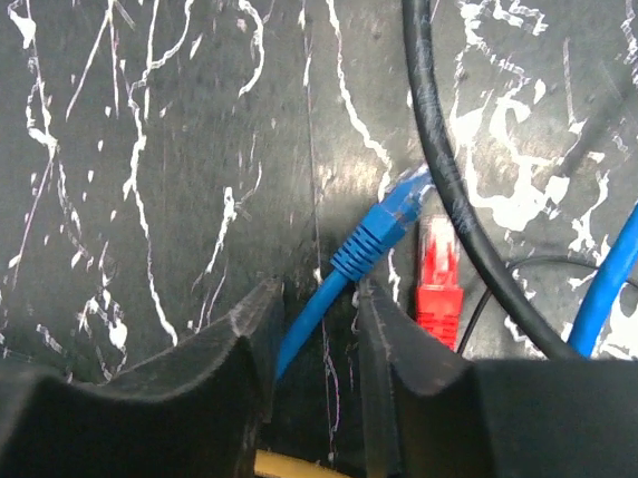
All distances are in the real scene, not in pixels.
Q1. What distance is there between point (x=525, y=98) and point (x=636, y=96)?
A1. about 34 mm

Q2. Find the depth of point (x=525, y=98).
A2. about 146 mm

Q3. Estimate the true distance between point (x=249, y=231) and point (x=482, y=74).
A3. about 88 mm

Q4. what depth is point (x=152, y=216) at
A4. about 159 mm

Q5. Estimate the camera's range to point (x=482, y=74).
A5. about 147 mm

